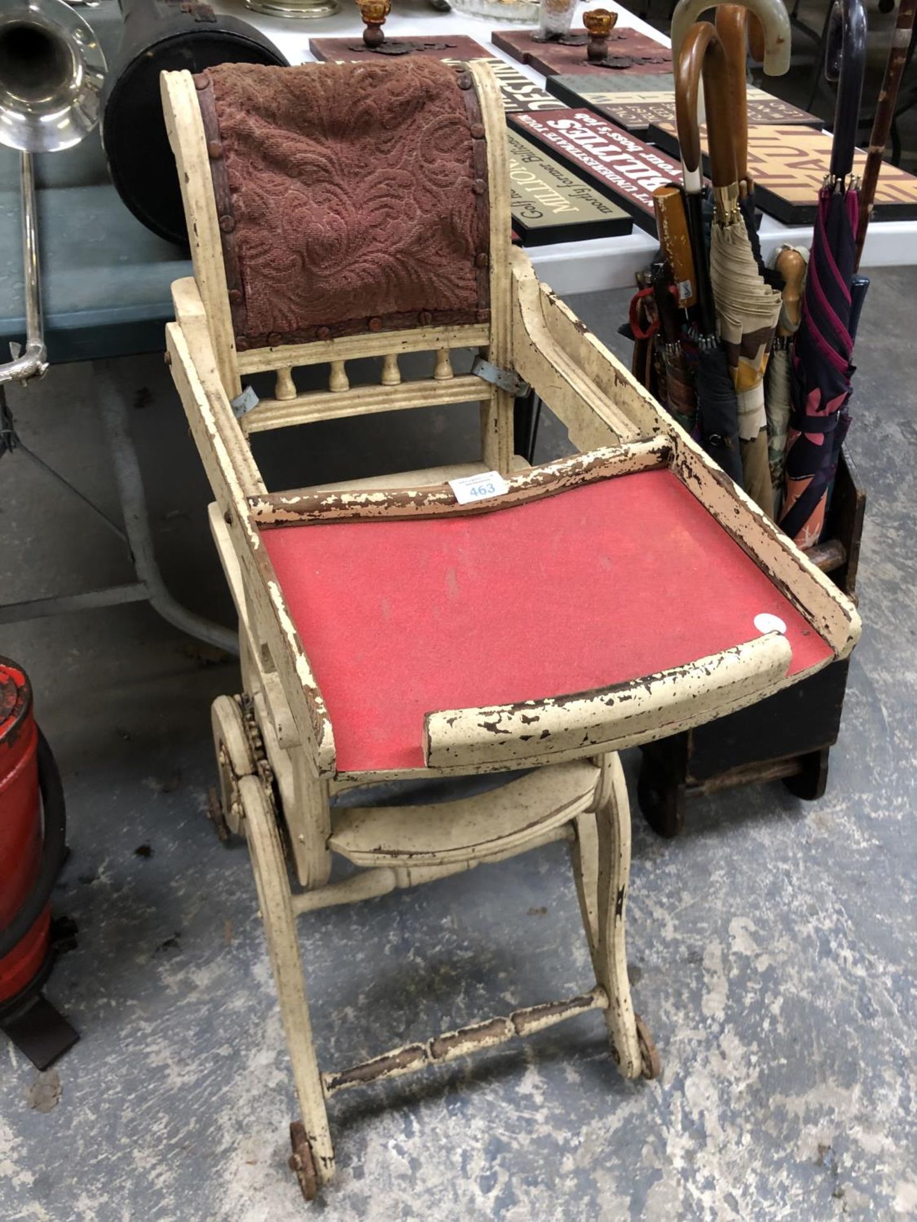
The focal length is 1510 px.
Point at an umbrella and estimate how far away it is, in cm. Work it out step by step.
Pixel: (733, 264)
Opposite edges: (704, 22), (767, 510)
Apparent size = √((767 - 704)² + (510 - 22)²) = 492 px
Physical size ≈ 52.4 cm
Depth = focal length · physical size / apparent size = 1510 · 52.4 / 492 = 160.8 cm
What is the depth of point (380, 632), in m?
1.292
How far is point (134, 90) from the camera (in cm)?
169.0
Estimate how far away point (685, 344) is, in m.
1.704
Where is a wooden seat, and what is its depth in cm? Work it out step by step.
Pixel: (421, 565)
Opposite edges: (335, 69), (626, 1069)
Apparent size = √((626 - 335)² + (1069 - 69)²) = 1041 px
Physical size ≈ 100.5 cm
Depth = focal length · physical size / apparent size = 1510 · 100.5 / 1041 = 145.8 cm
